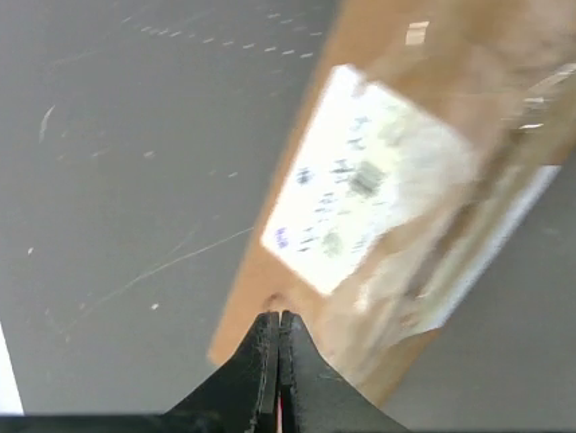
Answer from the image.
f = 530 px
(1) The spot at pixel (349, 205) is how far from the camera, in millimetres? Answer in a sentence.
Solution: The depth is 183 mm.
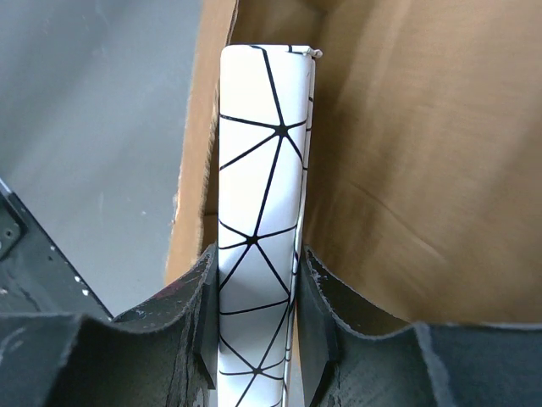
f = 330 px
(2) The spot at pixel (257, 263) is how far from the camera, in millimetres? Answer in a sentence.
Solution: The depth is 114 mm.
